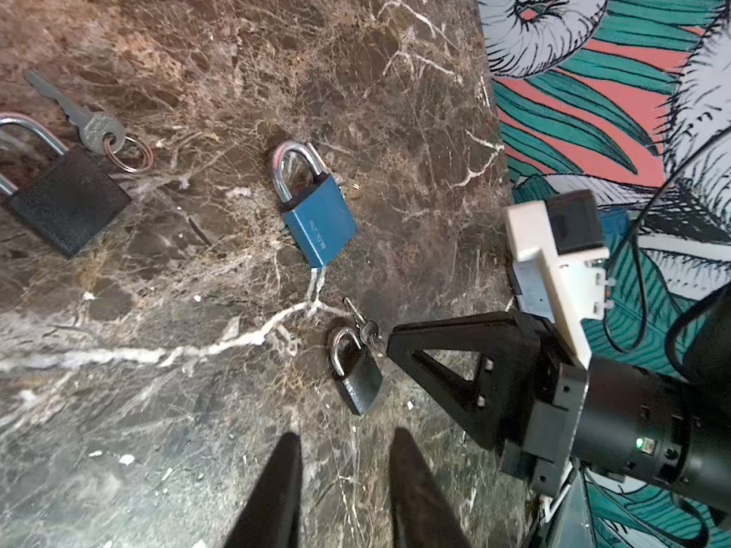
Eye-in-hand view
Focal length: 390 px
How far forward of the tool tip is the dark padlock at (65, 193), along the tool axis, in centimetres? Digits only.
7.6
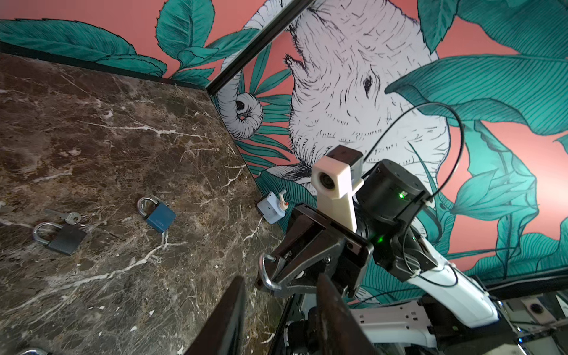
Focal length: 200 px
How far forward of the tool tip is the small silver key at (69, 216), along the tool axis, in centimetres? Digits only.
17.4
